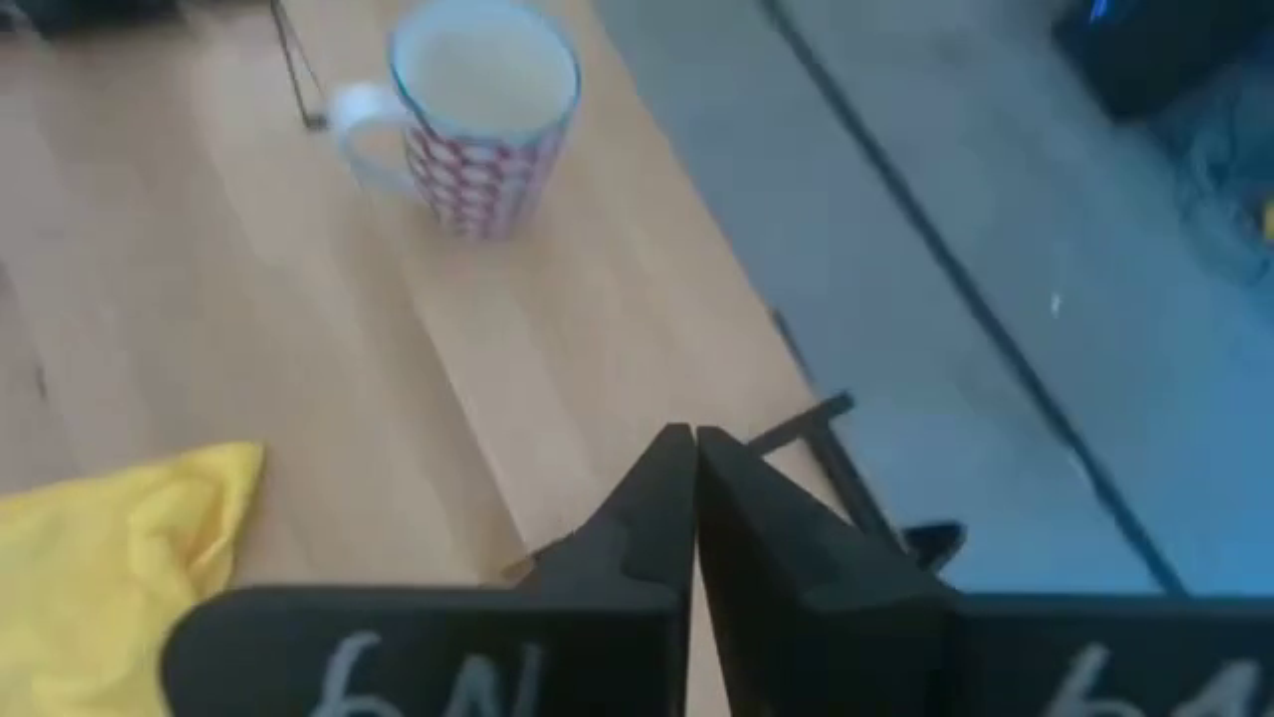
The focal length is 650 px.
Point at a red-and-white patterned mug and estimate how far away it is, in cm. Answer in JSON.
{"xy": [480, 100], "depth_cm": 29.4}
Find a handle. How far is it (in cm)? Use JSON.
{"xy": [365, 108], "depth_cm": 28.1}
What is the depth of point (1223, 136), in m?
2.199
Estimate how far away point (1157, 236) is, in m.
2.045
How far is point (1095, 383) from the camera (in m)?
1.767
